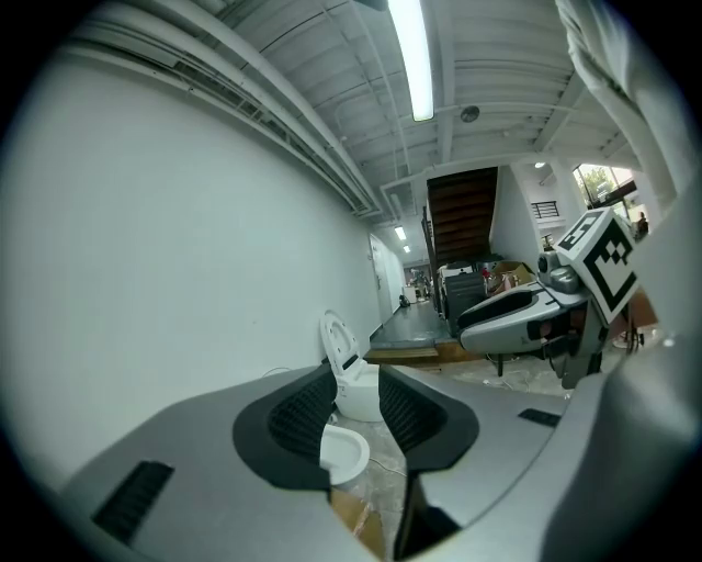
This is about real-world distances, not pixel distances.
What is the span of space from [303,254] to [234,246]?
2.226ft

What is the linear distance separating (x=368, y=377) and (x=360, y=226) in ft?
9.11

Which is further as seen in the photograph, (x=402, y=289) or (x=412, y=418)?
(x=402, y=289)

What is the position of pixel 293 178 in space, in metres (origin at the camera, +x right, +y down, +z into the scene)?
(-0.643, -1.089, 1.516)

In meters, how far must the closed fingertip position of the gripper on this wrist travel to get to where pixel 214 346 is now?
0.96

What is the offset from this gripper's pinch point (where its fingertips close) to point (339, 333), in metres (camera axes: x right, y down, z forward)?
(-0.160, 0.462, 1.506)

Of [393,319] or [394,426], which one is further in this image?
[393,319]

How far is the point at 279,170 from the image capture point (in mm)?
1324

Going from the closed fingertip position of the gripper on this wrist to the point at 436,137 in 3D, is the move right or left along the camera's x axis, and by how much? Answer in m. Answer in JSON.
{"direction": "right", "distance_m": 1.083}

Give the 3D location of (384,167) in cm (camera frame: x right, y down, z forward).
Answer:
(45.6, -176.0, 222.6)

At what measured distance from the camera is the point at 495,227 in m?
2.87

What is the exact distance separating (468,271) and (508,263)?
2.323ft

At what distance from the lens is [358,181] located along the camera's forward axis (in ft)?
6.76

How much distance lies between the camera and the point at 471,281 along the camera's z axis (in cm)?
203.6

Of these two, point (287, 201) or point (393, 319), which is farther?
point (393, 319)

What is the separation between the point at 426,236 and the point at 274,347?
13.148ft

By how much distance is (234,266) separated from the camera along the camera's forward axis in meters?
0.87

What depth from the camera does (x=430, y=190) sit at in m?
2.62

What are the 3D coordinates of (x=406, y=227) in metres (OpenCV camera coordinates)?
(1.427, -1.498, 4.342)

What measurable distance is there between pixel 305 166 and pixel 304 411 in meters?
2.33

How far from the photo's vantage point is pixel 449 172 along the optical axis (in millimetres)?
2103

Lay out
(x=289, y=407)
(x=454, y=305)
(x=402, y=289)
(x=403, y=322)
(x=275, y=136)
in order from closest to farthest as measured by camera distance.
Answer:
(x=289, y=407)
(x=275, y=136)
(x=454, y=305)
(x=403, y=322)
(x=402, y=289)

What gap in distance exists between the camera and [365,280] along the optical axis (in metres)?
2.99

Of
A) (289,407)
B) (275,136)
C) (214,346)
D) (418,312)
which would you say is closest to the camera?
(289,407)

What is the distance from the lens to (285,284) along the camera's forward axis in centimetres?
123.9

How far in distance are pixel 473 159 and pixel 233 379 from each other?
3538 mm

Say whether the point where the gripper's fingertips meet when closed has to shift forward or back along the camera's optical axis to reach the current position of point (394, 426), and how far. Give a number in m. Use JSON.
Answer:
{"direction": "back", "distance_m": 0.024}
